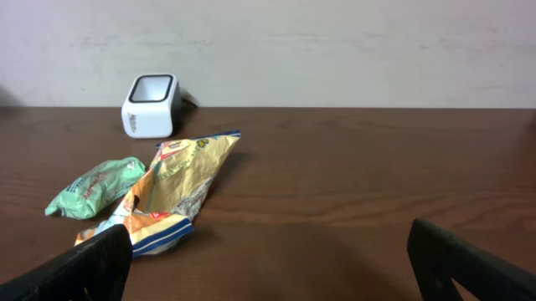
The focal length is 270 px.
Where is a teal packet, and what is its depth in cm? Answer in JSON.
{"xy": [106, 182], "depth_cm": 34.1}
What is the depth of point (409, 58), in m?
0.545
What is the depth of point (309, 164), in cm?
41.5
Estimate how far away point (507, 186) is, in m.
0.358
